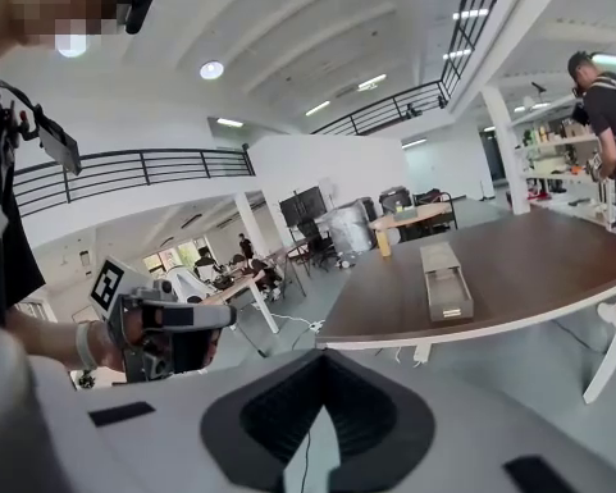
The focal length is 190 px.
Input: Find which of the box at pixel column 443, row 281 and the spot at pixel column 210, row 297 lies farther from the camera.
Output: spot at pixel column 210, row 297
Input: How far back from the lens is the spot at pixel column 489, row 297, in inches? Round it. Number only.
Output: 15
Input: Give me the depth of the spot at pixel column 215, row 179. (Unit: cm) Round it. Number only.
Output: 431
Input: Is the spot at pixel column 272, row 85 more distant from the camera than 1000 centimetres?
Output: No
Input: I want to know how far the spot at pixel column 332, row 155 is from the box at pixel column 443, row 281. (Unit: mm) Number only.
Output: 4463
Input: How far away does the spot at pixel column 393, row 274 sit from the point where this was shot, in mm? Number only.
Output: 777
